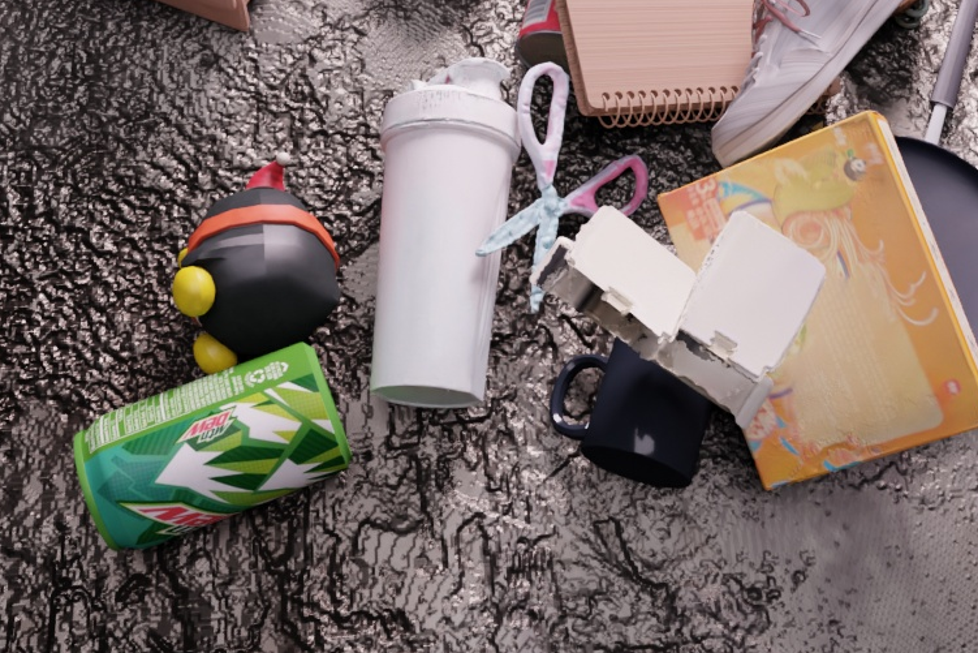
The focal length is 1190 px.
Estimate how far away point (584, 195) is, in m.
0.784
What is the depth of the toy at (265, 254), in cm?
76.5
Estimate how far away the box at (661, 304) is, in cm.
63.0
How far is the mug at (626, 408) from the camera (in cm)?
75.9
